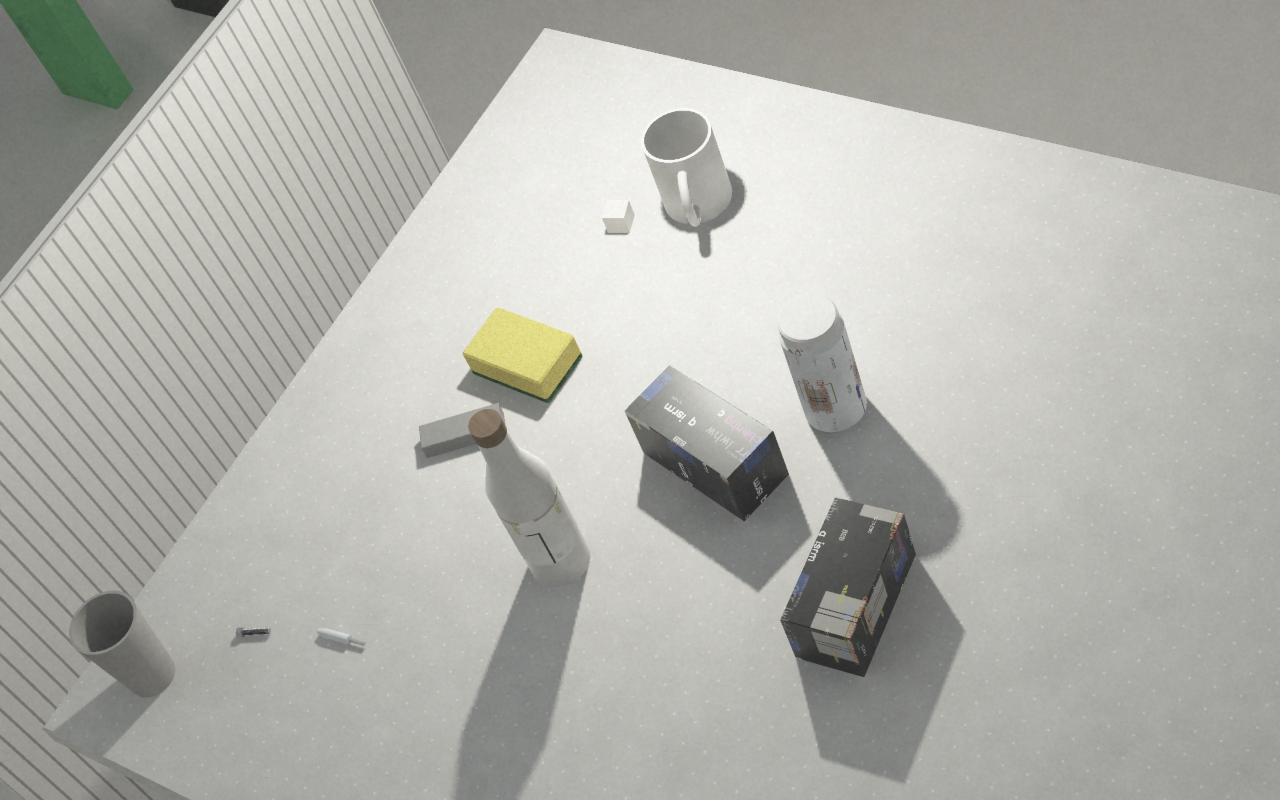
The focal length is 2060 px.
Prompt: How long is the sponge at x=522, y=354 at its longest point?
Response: My estimate is 0.11 m.

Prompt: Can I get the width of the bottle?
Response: About 0.06 m, judging by the image.

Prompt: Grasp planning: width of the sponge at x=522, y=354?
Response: Approximately 0.07 m.

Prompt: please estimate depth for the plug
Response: Estimated at 1.97 m.

